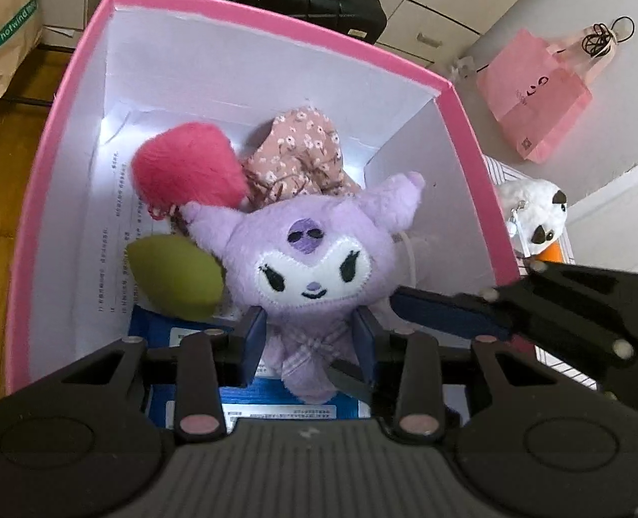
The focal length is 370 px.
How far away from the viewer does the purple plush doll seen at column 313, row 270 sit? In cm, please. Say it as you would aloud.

Fifteen centimetres

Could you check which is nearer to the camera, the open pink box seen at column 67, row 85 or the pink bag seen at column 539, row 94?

The open pink box

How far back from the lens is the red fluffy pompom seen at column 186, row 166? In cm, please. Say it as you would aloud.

Eighteen centimetres

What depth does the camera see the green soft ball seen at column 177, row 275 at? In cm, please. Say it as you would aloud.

Sixteen centimetres

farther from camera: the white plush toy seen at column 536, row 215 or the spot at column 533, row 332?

The white plush toy seen at column 536, row 215

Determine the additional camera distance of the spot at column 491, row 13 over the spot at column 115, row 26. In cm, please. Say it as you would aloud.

Seventy-seven centimetres

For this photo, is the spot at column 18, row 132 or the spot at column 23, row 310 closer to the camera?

The spot at column 23, row 310

